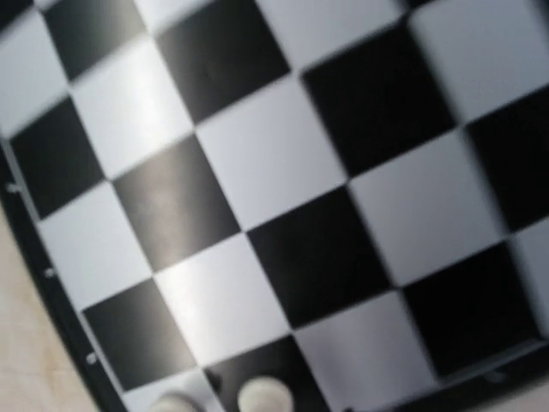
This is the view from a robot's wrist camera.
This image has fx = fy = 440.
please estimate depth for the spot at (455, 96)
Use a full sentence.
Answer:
From the look of it, the spot at (455, 96) is 10.4cm from the camera.
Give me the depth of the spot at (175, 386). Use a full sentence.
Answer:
In this image, the depth of the spot at (175, 386) is roughly 13.1cm.
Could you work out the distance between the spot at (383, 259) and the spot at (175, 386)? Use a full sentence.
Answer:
The direct distance between the spot at (383, 259) and the spot at (175, 386) works out to 7.6cm.
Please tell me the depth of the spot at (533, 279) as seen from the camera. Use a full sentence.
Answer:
From the lens, the spot at (533, 279) is about 10.6cm away.
